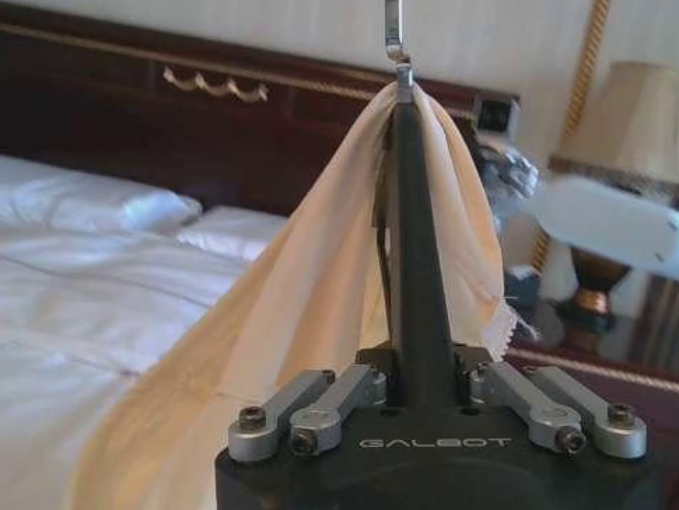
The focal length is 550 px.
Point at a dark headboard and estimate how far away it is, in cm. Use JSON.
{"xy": [58, 88], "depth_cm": 186.4}
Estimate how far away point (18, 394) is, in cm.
72.0
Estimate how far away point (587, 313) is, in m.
1.586
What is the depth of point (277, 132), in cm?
181.9
